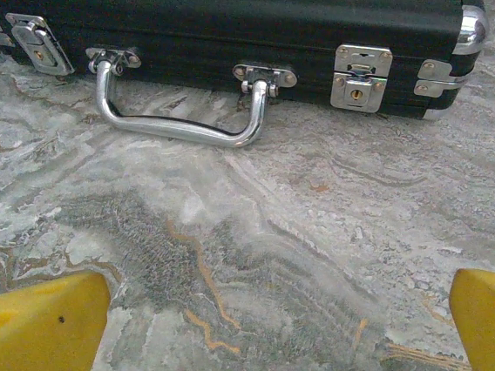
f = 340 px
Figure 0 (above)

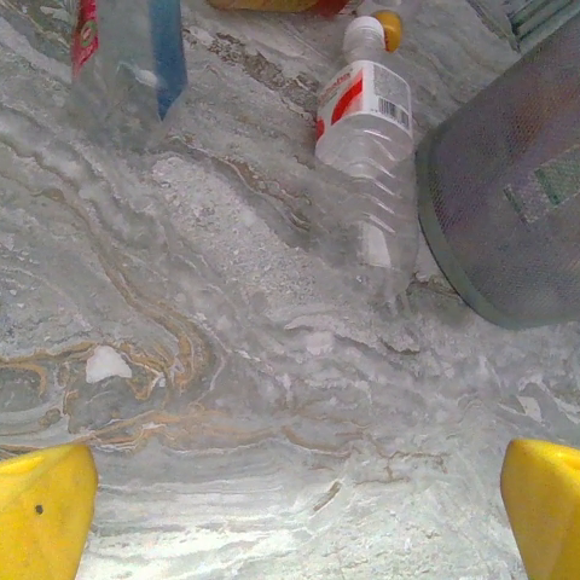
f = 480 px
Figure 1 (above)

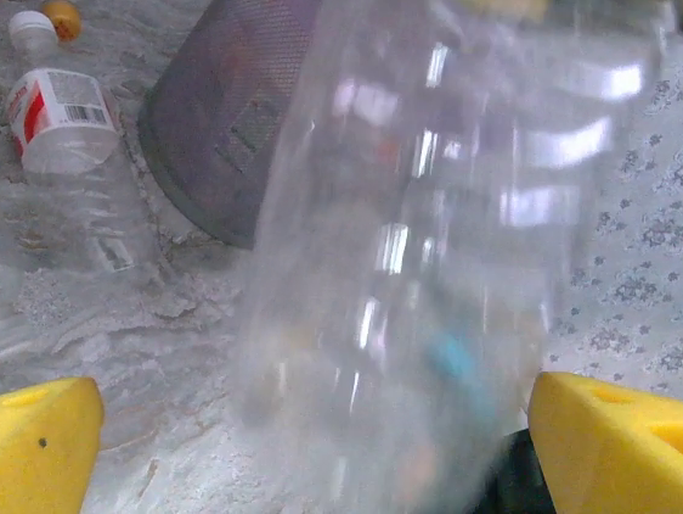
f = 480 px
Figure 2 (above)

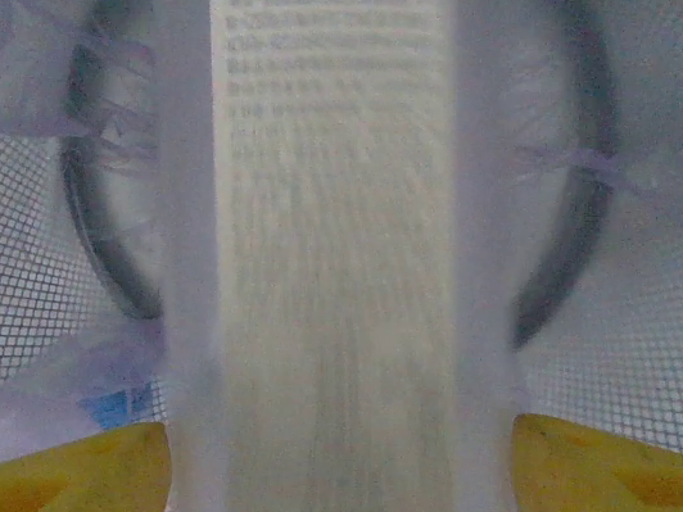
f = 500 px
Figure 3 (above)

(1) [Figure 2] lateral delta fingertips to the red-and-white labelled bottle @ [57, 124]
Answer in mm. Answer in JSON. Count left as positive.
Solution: {"left_mm": 171}
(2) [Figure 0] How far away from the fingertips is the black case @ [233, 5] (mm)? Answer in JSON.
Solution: {"result_mm": 137}
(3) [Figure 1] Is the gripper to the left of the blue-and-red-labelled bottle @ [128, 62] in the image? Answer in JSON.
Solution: {"result": false}
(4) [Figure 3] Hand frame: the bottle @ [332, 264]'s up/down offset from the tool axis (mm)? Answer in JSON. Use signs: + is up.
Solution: {"up_mm": 34}
